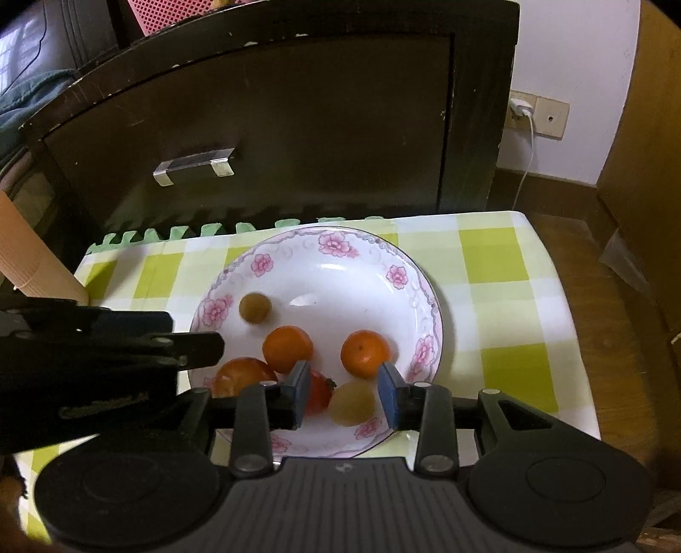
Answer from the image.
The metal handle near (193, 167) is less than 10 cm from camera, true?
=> no
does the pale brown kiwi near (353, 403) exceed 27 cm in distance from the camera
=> no
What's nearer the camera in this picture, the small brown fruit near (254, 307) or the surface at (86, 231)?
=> the small brown fruit near (254, 307)
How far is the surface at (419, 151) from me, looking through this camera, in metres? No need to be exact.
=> 0.24 m
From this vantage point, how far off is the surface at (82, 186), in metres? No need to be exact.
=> 0.29 m
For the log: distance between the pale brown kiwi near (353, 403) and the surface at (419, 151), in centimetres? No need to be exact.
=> 20 cm
